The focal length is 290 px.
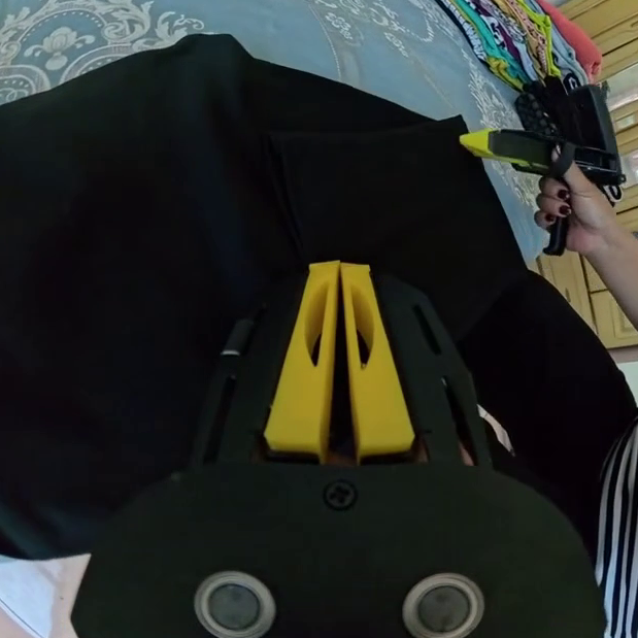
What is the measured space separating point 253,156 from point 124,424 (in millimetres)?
203

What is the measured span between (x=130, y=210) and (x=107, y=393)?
4.37 inches

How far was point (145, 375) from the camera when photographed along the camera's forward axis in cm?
15.5

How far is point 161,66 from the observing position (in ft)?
0.510

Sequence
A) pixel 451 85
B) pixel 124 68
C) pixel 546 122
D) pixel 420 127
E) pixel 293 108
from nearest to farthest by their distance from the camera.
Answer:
pixel 124 68, pixel 293 108, pixel 420 127, pixel 451 85, pixel 546 122

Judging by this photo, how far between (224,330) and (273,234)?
0.251 feet

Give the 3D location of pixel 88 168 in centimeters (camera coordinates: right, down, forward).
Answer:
(-15.3, -9.0, 13.6)

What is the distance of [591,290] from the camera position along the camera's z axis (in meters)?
1.339

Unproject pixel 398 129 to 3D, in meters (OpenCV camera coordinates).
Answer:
(0.091, -0.219, 0.281)

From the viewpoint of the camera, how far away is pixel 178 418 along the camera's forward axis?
0.162m

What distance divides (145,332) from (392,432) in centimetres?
15.1

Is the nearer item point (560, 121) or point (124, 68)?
point (124, 68)

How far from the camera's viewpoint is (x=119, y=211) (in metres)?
0.149

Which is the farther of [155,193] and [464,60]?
[464,60]

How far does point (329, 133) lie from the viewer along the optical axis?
0.766 feet

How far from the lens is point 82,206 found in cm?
13.7

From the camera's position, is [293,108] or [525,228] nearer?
[293,108]

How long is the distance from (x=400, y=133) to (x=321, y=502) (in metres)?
0.352

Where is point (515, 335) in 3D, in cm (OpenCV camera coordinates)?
(30.0, 3.4, 38.2)

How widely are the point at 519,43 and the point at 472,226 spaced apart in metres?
0.762

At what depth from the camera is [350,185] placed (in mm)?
239

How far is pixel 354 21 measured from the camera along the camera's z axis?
307 millimetres

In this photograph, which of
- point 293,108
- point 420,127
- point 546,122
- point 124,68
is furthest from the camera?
point 546,122
